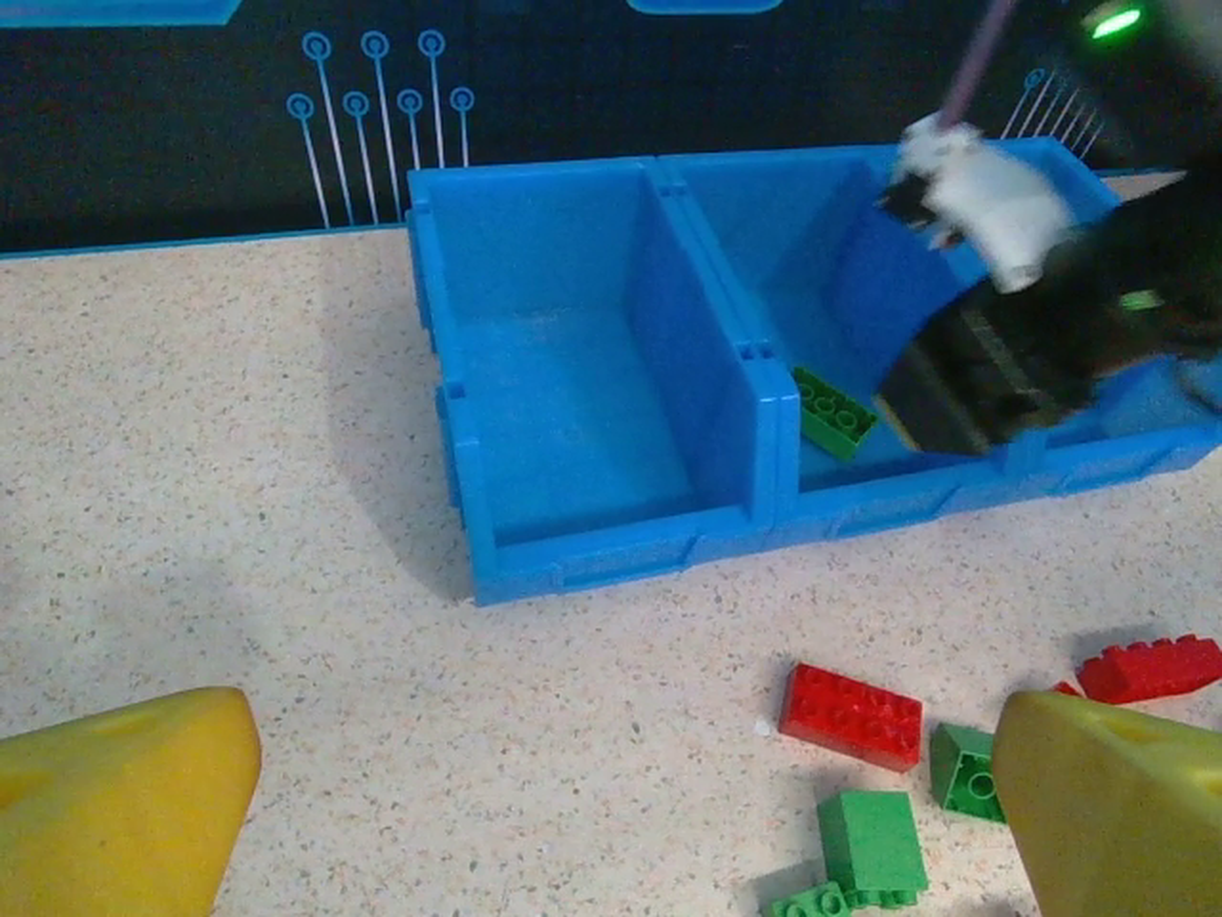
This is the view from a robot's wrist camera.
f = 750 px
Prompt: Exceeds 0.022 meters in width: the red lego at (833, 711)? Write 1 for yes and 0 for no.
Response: 1

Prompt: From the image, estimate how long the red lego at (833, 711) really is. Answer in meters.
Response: 0.06 meters

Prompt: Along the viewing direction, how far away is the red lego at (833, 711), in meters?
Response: 0.36 meters

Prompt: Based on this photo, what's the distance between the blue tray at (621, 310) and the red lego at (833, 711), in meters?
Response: 0.30 meters

